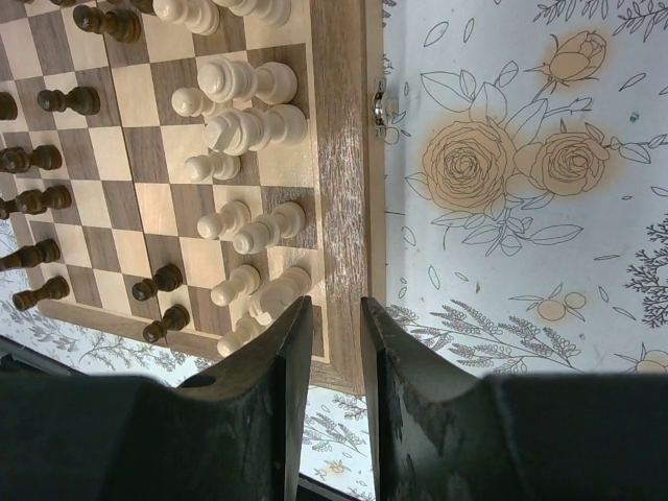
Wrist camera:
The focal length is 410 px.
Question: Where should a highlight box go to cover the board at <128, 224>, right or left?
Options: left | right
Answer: left

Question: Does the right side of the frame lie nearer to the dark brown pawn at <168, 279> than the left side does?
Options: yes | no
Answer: no

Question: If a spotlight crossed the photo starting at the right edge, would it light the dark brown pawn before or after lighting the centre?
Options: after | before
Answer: after

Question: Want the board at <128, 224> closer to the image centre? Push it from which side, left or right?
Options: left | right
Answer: left

